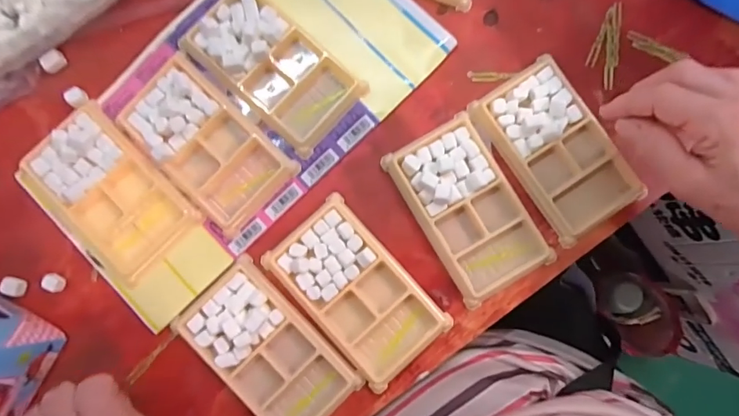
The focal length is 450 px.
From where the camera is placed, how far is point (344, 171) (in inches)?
14.54

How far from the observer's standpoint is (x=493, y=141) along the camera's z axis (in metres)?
0.364

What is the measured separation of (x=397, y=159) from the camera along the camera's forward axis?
1.177ft

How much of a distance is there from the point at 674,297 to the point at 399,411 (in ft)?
2.159

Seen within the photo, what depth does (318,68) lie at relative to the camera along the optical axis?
1.211 feet

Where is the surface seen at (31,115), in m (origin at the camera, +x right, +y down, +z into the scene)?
(-0.283, -0.077, 0.386)

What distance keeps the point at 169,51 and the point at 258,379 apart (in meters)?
0.274

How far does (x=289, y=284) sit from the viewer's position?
0.352 metres

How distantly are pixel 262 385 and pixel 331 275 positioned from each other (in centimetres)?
10.1

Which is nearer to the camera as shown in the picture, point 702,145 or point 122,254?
point 702,145

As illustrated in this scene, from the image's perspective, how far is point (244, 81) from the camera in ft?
1.203

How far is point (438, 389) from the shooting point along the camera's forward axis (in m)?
0.351

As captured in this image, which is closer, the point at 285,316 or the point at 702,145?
the point at 702,145

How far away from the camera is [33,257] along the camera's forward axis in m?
0.373

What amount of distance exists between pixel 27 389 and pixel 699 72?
0.512 metres

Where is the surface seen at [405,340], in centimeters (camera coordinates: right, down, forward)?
(2.8, 10.4, 35.0)

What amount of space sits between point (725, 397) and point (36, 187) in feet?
3.870

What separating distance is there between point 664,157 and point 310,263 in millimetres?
251

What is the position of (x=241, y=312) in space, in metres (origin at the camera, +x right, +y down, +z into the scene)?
(-0.100, 0.082, 0.353)

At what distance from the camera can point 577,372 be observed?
1.183ft

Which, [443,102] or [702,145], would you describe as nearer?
[702,145]
